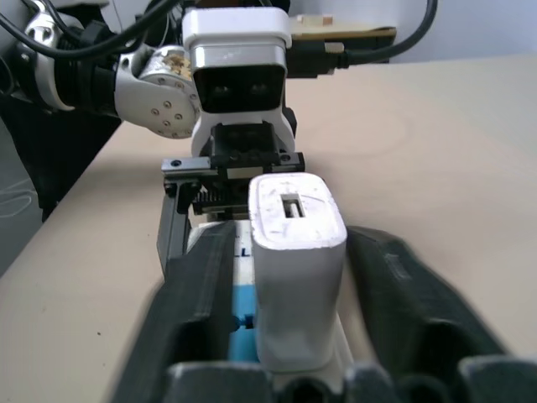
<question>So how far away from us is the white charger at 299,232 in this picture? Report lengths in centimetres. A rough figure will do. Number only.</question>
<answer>8</answer>
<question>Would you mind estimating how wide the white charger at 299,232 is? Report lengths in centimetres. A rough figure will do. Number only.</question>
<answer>2</answer>
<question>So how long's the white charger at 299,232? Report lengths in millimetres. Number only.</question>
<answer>61</answer>
